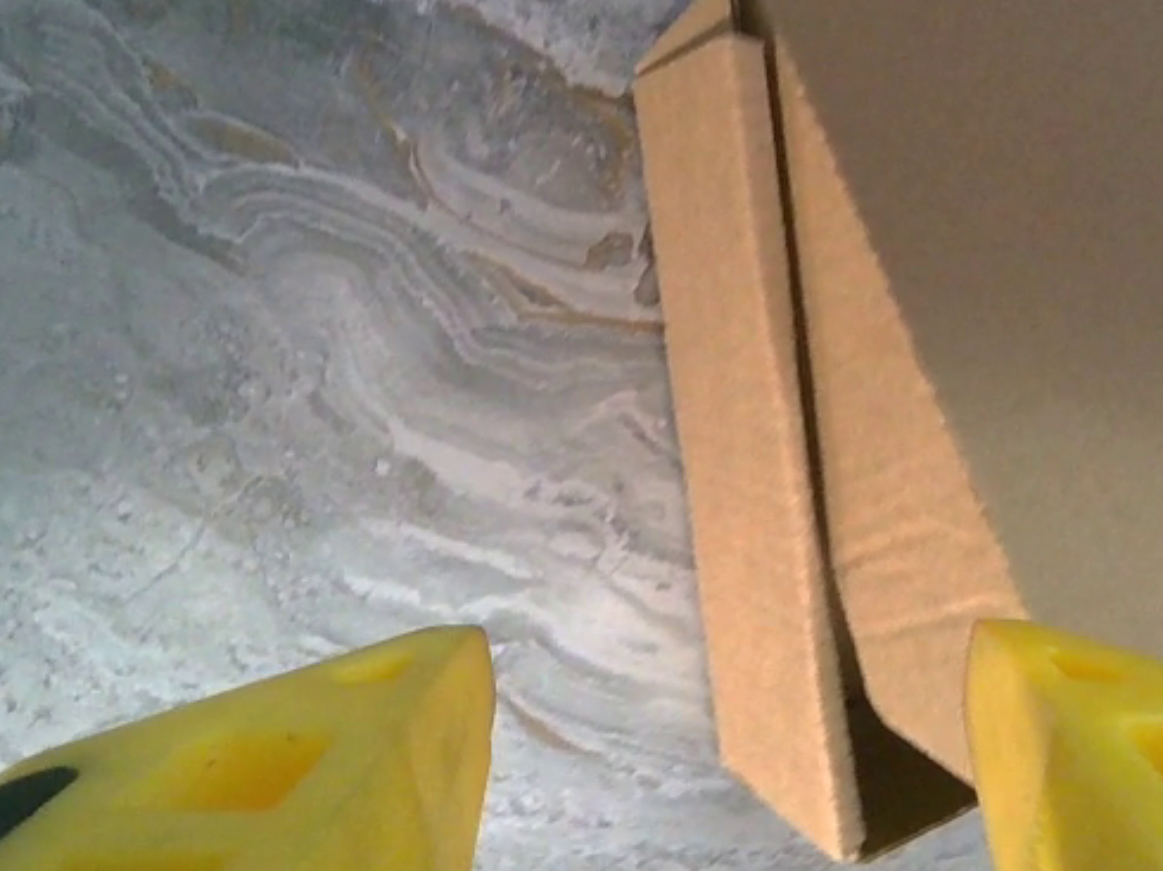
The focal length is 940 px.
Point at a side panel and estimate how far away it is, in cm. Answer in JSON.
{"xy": [760, 468], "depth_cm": 15.7}
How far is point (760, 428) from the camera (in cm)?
15.4
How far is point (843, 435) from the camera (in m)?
0.146
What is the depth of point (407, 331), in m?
0.159
